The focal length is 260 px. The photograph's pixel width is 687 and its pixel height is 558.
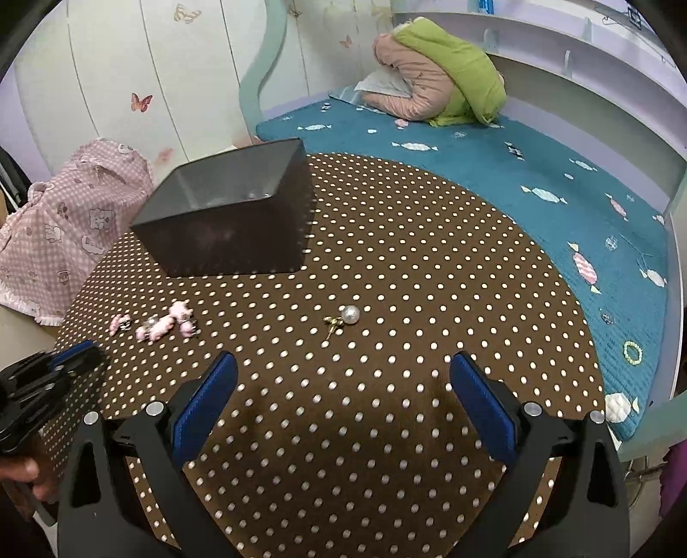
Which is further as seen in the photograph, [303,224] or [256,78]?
[256,78]

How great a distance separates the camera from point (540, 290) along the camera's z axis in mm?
155

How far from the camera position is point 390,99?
105.5 cm

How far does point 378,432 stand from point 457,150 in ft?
3.28

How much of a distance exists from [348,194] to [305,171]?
5.7cm

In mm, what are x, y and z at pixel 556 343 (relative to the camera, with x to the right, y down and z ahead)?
(141, 42, 129)

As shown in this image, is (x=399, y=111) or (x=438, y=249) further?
(x=399, y=111)

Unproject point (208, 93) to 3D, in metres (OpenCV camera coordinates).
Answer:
(-0.695, -0.963, 0.984)

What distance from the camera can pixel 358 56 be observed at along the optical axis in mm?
1247

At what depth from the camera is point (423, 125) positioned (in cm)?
101.0

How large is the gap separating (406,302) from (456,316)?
0.03m

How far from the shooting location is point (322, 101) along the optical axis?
4.435 feet

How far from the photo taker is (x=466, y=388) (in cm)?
9.1

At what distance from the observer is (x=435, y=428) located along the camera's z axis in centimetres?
11.8

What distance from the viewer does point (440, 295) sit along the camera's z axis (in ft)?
0.55

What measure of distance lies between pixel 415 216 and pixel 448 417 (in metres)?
0.16

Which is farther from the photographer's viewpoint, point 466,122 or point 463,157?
point 466,122

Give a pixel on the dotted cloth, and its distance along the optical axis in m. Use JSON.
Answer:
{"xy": [408, 266], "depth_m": 0.187}
